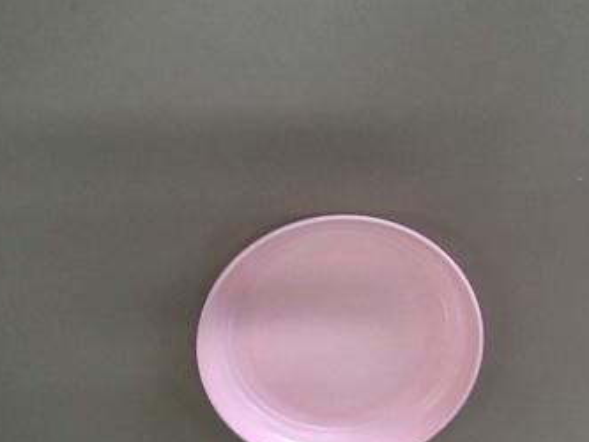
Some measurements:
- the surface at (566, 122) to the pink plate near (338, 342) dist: 21.7 cm
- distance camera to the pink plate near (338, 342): 49.2 cm
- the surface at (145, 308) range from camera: 48.2 cm
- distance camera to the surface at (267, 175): 45.4 cm
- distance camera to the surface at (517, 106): 44.2 cm
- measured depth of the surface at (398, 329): 48.9 cm
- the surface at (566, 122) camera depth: 44.5 cm
